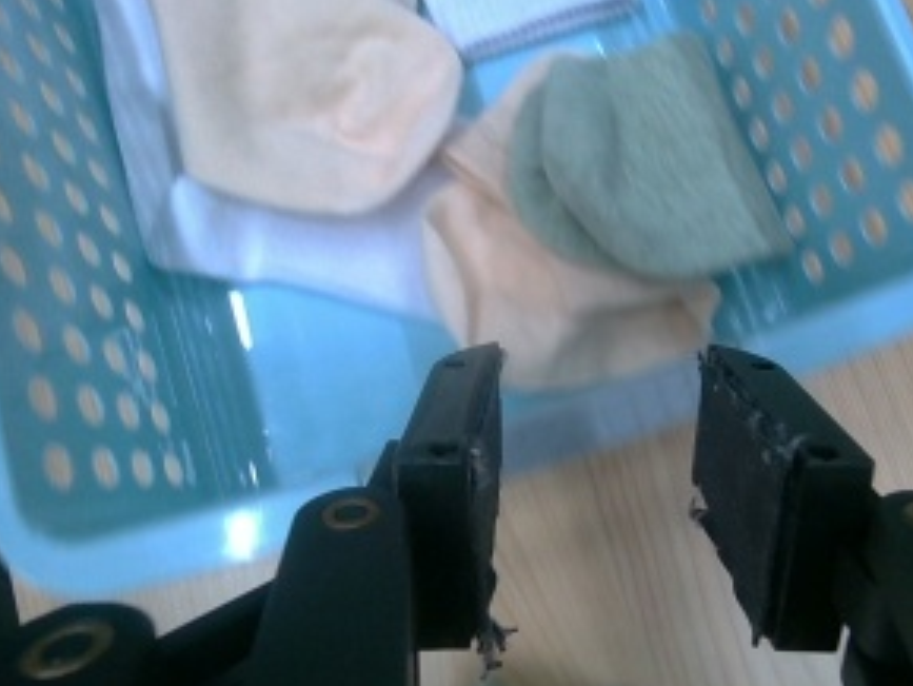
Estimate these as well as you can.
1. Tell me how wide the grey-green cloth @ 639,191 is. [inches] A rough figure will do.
About 3 in, judging by the image.
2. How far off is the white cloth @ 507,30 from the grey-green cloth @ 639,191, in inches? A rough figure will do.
The distance is about 3 in.
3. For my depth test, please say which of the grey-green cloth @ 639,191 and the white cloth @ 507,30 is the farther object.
That's the white cloth.
